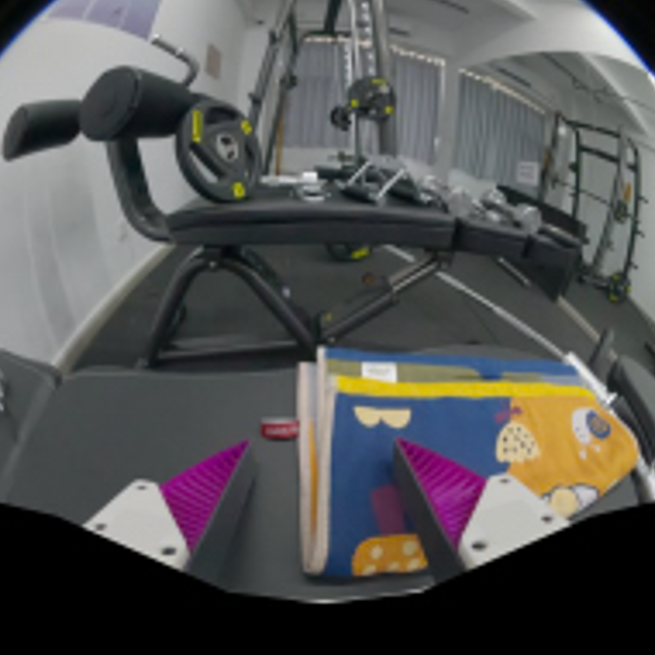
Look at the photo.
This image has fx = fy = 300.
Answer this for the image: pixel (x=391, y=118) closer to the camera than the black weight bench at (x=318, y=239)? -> No
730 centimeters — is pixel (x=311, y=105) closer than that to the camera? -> Yes
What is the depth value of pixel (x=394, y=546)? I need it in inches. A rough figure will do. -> 5 inches
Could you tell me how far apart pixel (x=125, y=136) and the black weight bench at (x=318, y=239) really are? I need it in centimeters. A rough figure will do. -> 44 centimeters
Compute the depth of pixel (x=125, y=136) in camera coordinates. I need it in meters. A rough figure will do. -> 0.33 meters
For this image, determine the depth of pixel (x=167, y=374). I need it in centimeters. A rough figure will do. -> 26 centimeters
